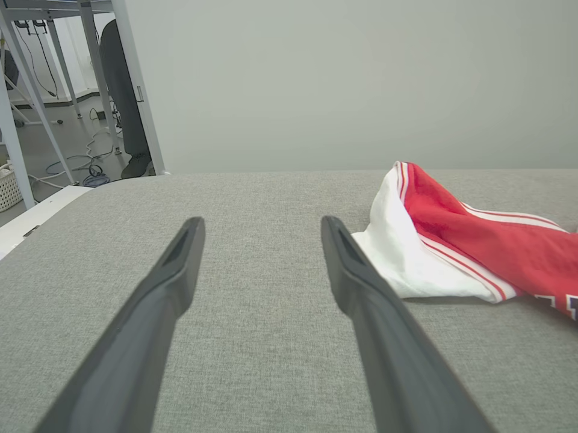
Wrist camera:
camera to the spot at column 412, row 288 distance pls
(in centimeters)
Depth: 23.8 cm.

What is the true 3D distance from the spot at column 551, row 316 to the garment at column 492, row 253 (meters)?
About 0.058 m apart.

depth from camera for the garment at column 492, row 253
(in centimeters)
Looks like 25.2 cm.

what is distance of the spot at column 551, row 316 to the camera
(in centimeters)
That's 23.7 cm.

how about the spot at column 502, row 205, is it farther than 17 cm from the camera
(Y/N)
Y.

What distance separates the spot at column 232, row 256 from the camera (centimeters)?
28.5 cm from the camera.

